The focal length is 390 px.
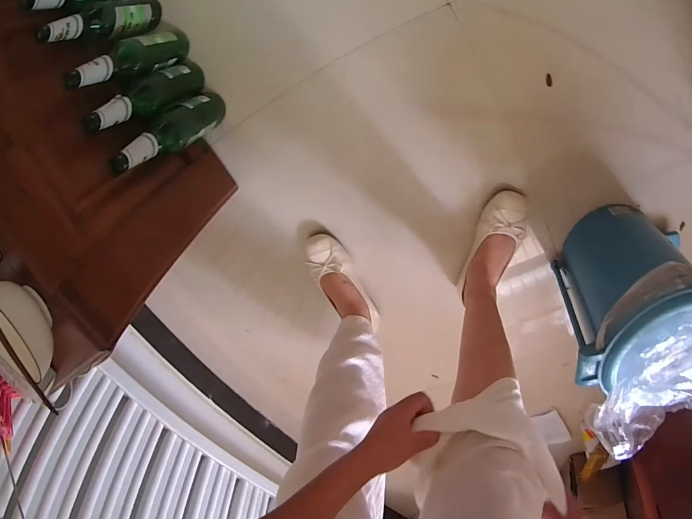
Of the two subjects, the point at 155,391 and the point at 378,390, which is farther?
the point at 155,391

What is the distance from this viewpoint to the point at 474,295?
2.164ft

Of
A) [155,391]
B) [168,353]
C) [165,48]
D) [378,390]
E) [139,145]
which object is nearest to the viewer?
[139,145]

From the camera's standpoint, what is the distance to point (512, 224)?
26.26 inches

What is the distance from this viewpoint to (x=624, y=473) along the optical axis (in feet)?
3.19

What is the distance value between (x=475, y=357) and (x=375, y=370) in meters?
0.21

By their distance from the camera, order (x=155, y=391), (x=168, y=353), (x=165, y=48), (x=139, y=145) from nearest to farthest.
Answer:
(x=139, y=145)
(x=165, y=48)
(x=155, y=391)
(x=168, y=353)

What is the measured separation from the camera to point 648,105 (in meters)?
0.51

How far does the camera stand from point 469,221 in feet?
2.30

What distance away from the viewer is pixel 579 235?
654 millimetres

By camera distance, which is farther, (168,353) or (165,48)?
(168,353)

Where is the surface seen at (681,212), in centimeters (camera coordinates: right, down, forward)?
(69.4, -11.2, 59.5)

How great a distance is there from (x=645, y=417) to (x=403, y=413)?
493 mm

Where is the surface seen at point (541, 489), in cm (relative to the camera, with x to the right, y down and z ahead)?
(23.1, 28.5, 37.7)

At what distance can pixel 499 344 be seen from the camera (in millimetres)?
588

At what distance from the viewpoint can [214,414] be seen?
1.00 m

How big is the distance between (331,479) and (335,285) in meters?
0.44

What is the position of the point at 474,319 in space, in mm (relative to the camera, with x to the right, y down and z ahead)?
(217, 101, 637)

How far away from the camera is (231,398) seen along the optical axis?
1.11 meters

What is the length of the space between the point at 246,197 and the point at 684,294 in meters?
0.78

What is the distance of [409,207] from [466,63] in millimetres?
281

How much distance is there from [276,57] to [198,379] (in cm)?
86.0

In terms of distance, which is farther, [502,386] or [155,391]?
[155,391]
